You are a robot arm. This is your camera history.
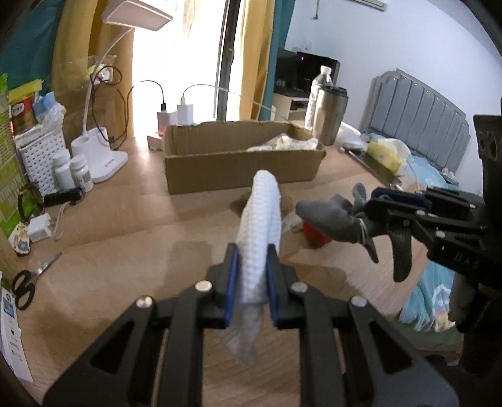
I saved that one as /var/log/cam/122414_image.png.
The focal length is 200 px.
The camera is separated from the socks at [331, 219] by 6in.
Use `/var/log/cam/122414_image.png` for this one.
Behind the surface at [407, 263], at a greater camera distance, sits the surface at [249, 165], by 6in.
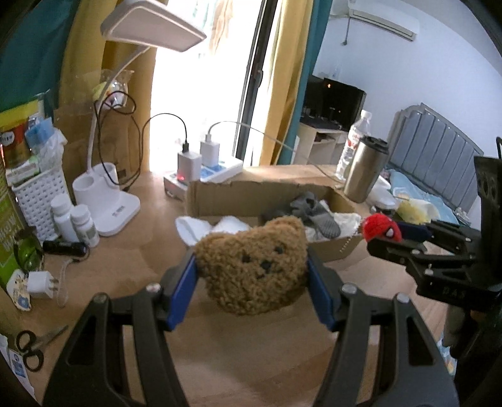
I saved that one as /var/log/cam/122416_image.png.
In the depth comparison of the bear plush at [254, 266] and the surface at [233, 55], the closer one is the bear plush at [254, 266].
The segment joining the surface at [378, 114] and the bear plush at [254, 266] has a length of 90in.
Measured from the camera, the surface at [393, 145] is 64in away.
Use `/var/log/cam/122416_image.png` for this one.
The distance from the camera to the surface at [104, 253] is 8in.
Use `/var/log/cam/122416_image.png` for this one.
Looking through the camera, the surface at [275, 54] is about 30in away.
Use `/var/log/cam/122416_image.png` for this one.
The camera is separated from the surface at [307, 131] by 49in.
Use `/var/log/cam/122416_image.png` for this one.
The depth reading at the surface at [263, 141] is 40in.
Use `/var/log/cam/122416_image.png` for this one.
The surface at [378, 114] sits 63in from the camera.
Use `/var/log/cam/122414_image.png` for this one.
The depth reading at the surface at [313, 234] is 9in.
